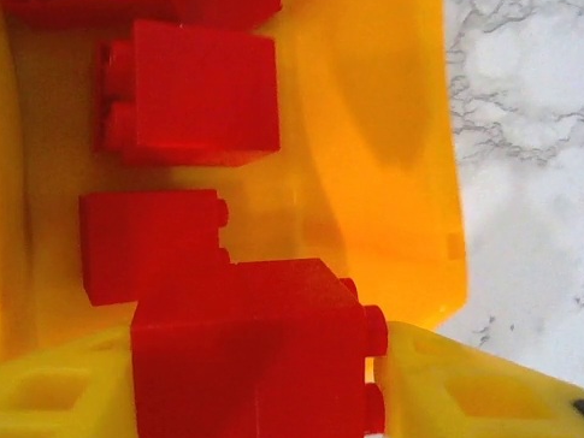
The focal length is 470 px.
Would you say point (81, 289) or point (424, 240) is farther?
point (81, 289)

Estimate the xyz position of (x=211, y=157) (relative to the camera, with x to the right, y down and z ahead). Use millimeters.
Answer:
(-24, -19, 139)

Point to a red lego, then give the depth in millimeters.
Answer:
[251,378], 79 millimeters

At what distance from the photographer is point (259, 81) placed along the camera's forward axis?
126 mm

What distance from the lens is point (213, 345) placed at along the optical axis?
7.8 cm

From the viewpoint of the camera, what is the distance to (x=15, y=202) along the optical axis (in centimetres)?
11.0

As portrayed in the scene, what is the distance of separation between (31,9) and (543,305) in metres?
0.27

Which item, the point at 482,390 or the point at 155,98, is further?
the point at 155,98

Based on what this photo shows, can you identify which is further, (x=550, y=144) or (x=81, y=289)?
(x=550, y=144)

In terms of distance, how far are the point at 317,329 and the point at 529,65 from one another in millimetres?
233

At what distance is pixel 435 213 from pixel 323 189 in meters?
0.05

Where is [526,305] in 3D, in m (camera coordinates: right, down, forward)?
(0.124, 0.046, 0.259)

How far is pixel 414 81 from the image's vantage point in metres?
0.13

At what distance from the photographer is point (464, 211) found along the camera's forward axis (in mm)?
237

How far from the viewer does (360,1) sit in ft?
0.46

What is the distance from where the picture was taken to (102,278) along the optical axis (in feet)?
0.43

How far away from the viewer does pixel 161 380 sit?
0.08 metres

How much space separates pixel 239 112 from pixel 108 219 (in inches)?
1.86
